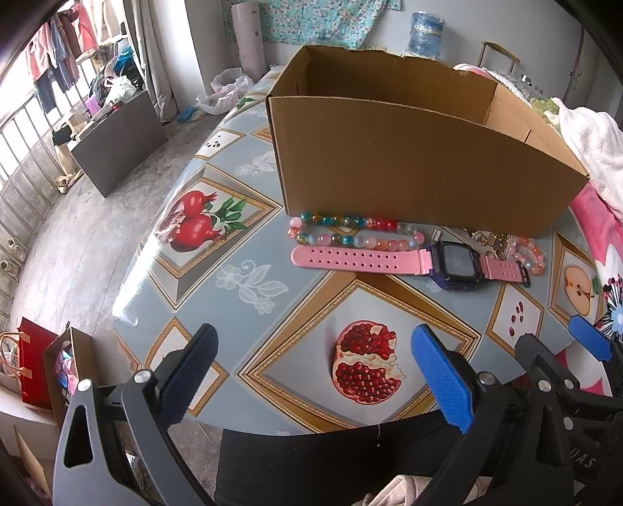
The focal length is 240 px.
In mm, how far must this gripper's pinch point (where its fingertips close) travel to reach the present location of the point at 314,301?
44

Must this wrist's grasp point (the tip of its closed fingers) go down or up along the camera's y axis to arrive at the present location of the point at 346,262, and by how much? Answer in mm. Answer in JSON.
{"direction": "up", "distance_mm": 35}

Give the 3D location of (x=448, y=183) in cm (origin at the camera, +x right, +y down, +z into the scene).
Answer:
(10.9, -6.3, 16.1)

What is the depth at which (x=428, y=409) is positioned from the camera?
0.448 feet

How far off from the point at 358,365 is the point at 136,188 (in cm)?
135.8

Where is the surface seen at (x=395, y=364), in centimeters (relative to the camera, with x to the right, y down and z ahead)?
(5.8, 7.1, 15.0)

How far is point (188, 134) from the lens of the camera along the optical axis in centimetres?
118.9

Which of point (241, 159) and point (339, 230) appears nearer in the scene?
point (339, 230)

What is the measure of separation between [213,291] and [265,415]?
104 mm

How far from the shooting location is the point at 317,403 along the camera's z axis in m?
0.145

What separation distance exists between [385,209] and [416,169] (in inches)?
1.87

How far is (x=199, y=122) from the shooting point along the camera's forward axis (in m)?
1.258

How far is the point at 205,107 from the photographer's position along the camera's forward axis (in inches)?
47.16

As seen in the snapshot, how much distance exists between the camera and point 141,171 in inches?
41.57

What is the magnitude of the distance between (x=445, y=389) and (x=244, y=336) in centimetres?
13.6

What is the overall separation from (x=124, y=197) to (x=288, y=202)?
4.188 feet

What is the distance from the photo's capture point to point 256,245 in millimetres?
200

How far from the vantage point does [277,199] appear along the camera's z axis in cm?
22.5

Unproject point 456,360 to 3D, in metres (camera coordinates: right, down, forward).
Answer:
(0.056, 0.037, 0.075)

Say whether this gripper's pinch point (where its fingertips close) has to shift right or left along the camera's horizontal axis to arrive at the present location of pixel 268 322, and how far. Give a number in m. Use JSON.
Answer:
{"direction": "left", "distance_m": 0.031}

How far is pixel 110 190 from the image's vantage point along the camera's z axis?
39.59 inches

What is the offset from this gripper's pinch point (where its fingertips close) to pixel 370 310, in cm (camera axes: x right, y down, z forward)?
(4.3, 0.0, 3.8)

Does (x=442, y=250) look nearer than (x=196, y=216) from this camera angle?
Yes

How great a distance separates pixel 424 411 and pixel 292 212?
195 mm

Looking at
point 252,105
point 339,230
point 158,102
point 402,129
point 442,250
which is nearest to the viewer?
point 402,129

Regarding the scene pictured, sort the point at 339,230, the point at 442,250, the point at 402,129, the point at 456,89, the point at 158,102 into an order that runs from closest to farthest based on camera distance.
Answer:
the point at 402,129
the point at 442,250
the point at 339,230
the point at 456,89
the point at 158,102

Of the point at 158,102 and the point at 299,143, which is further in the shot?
the point at 158,102
